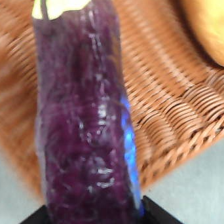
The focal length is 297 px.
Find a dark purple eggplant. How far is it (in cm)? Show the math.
Location: (86, 152)
Edge pixels: (37, 151), (134, 140)
Size in pixels = √((134 − 37)² + (151 − 140)²) = 98 px
True size ≈ 3.3 cm
Depth = focal length × true size / size in pixels = 297 × 3.3 / 98 = 10.0 cm
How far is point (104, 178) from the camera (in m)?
0.10
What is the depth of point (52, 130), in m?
0.10
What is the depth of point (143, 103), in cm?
29.8
